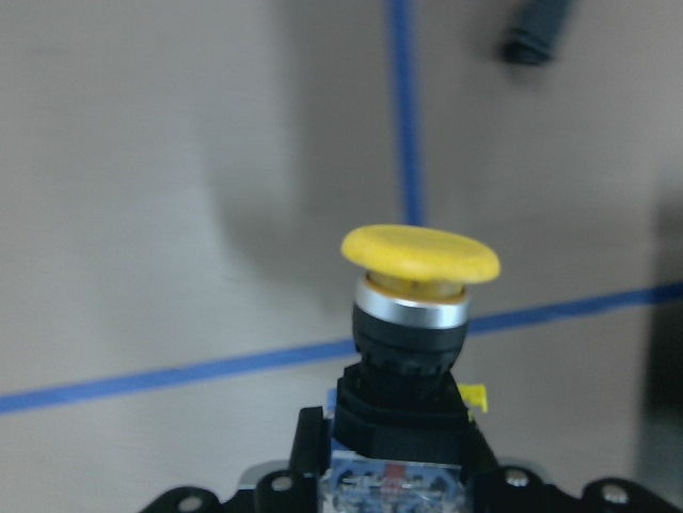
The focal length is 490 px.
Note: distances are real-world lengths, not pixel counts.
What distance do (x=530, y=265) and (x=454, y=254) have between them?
133mm

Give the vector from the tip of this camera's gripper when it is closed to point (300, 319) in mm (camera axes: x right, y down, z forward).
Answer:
(-34, -28, 80)

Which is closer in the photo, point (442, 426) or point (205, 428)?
point (442, 426)

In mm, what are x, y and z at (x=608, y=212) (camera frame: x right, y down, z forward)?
(128, -23, 240)

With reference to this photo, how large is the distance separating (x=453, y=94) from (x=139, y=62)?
0.134 metres

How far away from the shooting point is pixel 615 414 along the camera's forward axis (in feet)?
0.887

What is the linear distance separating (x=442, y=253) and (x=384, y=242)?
0.050 ft

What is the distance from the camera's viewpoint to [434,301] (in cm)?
12.5

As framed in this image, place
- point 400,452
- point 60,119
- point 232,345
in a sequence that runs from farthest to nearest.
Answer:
point 232,345, point 60,119, point 400,452

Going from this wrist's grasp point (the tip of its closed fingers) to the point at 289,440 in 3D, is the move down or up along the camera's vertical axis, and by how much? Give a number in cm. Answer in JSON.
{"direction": "down", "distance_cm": 3.7}

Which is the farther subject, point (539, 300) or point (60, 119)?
point (539, 300)

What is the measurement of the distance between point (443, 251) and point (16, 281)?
0.649 feet

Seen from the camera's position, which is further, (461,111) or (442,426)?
(461,111)

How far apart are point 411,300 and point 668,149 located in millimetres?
187

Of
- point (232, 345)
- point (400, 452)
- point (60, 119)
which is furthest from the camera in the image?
point (232, 345)

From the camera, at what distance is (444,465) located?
125mm

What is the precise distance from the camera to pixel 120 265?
0.225m

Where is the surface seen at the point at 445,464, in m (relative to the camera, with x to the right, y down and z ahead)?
(0.025, 0.051, 0.124)

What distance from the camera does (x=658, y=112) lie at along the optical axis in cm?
23.0

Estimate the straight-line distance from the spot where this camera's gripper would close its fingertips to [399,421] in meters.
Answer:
0.036

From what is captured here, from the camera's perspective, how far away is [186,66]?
0.206 meters

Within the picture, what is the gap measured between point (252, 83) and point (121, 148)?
0.206ft

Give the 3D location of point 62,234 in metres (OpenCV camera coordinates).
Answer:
(-0.125, -0.011, 0.219)

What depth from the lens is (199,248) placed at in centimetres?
22.6

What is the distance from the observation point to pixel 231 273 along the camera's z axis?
231mm

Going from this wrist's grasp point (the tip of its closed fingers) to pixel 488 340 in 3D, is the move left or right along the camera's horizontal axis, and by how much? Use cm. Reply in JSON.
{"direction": "right", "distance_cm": 6.1}

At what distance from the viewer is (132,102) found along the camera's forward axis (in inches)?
8.18
